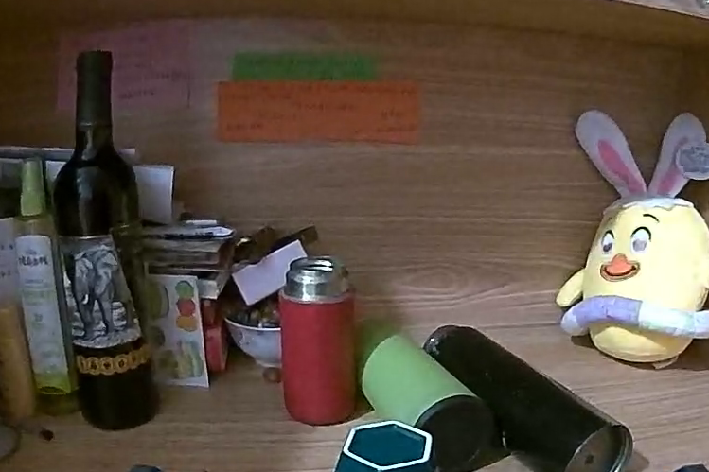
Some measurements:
<question>If the wine bottle at [97, 208] were moved halfway toward the yellow plush chick at [638, 294], would it then be right of the yellow plush chick at [638, 294] in the camera's view?
[A] yes [B] no</question>
<answer>[B]</answer>
<question>From the camera's view, which of the two is not the leftmost: the red flask at [317, 306] or the yellow plush chick at [638, 294]?
[A] the red flask [B] the yellow plush chick</question>
<answer>[B]</answer>
<question>From the point of view of a person staring straight into this camera, is the wine bottle at [97, 208] toward their left or right?
[A] right [B] left</question>
<answer>[A]</answer>
